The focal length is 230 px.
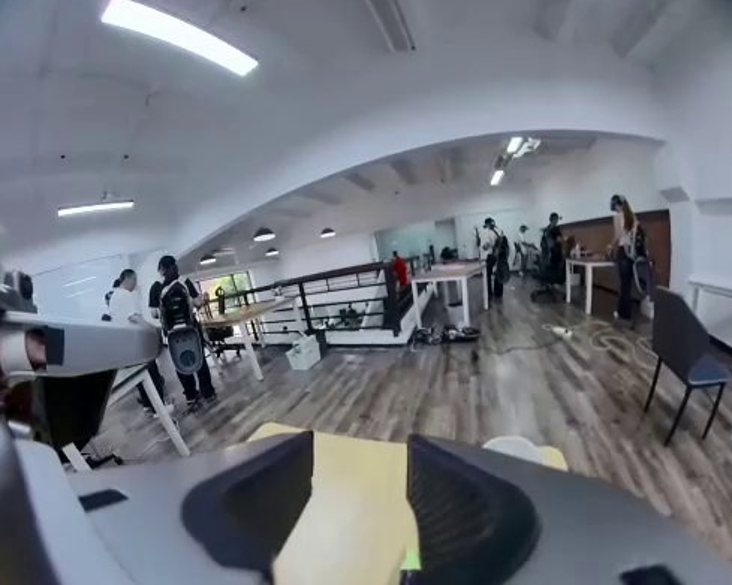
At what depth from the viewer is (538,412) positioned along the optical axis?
3.715ft

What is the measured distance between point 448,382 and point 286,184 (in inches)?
118.48

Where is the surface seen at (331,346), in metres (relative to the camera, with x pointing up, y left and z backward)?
(-0.740, 0.477, -3.025)

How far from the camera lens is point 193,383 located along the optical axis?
2.075 meters

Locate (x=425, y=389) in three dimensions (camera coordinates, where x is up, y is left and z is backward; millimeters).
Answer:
(-774, -487, -1673)

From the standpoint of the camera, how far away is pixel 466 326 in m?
2.581

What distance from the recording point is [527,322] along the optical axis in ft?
8.809

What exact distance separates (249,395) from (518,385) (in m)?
2.507

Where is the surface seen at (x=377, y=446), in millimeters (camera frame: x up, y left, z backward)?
(-286, -23, -362)

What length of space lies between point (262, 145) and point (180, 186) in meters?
2.414

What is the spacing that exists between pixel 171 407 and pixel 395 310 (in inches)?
111.65

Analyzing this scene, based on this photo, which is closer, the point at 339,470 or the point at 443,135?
the point at 339,470

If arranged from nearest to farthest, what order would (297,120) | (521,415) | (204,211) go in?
1. (521,415)
2. (297,120)
3. (204,211)

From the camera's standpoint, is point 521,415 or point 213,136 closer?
point 521,415

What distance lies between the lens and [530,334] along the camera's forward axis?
2293 mm

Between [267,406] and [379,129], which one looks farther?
[379,129]

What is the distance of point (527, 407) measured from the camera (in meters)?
1.203

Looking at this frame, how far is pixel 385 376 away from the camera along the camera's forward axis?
6.552 feet

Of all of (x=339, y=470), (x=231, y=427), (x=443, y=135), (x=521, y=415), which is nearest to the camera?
(x=339, y=470)

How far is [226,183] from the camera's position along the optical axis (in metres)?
3.216

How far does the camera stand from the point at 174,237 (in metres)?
4.058

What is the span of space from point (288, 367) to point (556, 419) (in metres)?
2.681

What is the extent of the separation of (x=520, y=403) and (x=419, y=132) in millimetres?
2657
